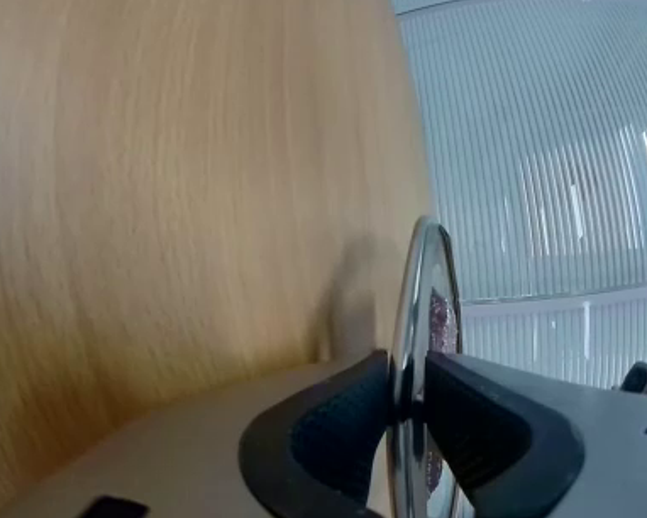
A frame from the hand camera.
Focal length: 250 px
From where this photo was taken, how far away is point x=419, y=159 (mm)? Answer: Point x=419, y=159 sits about 502 mm away.
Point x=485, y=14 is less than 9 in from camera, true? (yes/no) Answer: No.
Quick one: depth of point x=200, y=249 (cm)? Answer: It's roughly 9.3 cm from the lens.
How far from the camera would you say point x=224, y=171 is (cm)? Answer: Its depth is about 10.2 cm.
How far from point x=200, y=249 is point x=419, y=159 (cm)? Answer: That's roughly 52.3 cm.
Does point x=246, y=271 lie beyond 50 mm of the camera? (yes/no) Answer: Yes.
